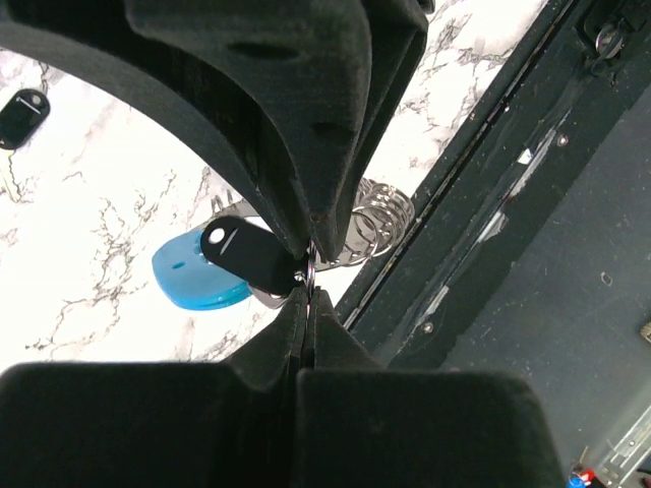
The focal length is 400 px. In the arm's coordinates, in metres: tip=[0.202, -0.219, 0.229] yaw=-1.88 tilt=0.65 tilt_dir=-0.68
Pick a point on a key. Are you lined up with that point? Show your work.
Key: at (23, 114)
Spot straight below the gripper: (255, 206)
Error right in the image ≈ -0.161 m
Error up in the image ≈ 0.076 m
Image right, in the arm's axes = (cos(yaw), sin(yaw)) = (cos(-1.88), sin(-1.88)) = (-0.304, -0.953)
Image up, in the arm's axes = (-sin(yaw), cos(yaw)) = (0.953, -0.304)
Move = error right × image right + error up × image up = -0.161 × (-0.304, -0.953) + 0.076 × (0.953, -0.304) = (0.121, 0.130) m
New position = tip + move = (0.202, -0.219) + (0.121, 0.130) = (0.323, -0.089) m
Length of the move = √(0.121² + 0.130²) = 0.178 m
Lined up (within 0.02 m)? 0.178 ≥ 0.02, so no
